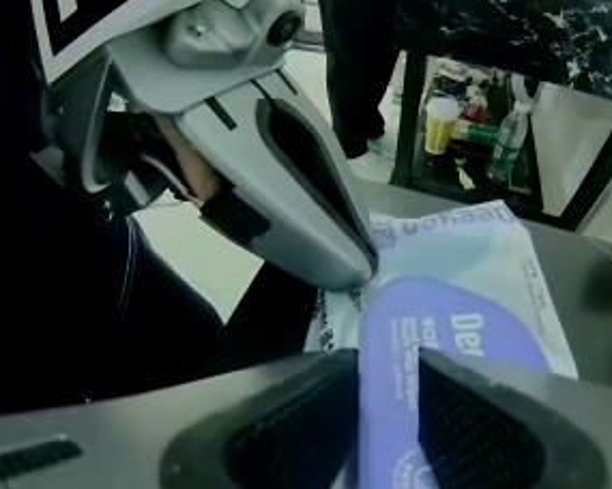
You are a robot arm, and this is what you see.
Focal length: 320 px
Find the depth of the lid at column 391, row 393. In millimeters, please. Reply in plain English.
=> The distance from the camera to the lid at column 391, row 393 is 121 millimeters.
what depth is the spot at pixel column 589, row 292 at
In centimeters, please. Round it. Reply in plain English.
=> The z-distance from the camera to the spot at pixel column 589, row 292 is 14 centimeters.
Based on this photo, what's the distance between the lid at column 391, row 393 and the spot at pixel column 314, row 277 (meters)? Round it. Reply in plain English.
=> Taking depth into account, the lid at column 391, row 393 and the spot at pixel column 314, row 277 are 0.06 meters apart.
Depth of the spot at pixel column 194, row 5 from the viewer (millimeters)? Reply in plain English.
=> The range from the camera to the spot at pixel column 194, row 5 is 91 millimeters.
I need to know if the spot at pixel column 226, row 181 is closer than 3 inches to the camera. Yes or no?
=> no
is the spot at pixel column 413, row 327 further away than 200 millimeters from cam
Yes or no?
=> no
